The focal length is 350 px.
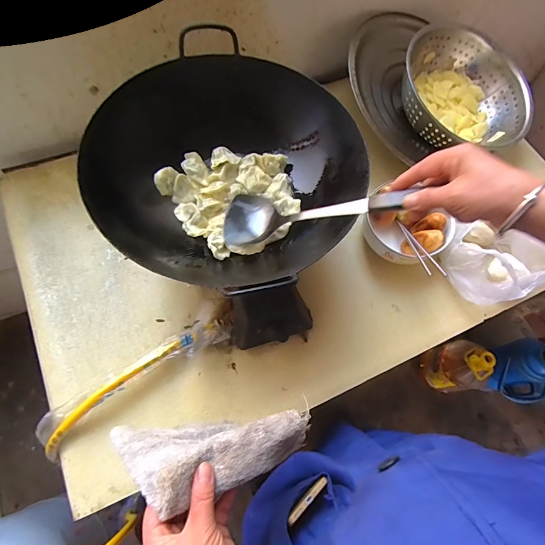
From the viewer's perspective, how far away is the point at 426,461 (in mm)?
270

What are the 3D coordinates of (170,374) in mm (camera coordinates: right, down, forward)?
(-187, 186, 638)

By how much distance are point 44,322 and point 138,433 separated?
0.35 m

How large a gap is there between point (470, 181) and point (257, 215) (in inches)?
11.18

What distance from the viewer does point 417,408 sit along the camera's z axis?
4.194ft

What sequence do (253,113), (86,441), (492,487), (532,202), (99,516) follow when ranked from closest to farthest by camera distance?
(492,487), (532,202), (86,441), (253,113), (99,516)

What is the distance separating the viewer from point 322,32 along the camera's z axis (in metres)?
0.81

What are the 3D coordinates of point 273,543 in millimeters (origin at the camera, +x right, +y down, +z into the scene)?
(1, 358, 462)

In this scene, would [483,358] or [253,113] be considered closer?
[253,113]

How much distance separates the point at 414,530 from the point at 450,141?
760mm

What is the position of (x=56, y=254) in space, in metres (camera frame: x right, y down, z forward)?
(-0.429, -0.037, 0.696)

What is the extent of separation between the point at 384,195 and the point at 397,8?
2.230 feet

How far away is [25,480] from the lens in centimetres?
115.7

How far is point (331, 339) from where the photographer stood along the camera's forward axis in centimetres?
67.4

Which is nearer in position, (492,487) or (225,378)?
(492,487)

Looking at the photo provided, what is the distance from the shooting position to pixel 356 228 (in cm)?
73.1

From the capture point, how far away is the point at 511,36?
1077 mm

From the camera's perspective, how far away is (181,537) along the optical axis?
12.84 inches

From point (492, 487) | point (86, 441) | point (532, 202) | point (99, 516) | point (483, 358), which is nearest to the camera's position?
point (492, 487)

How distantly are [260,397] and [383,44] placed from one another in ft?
2.67

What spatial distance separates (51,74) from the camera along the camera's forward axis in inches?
26.26

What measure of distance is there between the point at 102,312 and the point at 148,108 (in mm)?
379

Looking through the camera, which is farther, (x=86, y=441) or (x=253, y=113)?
(x=253, y=113)
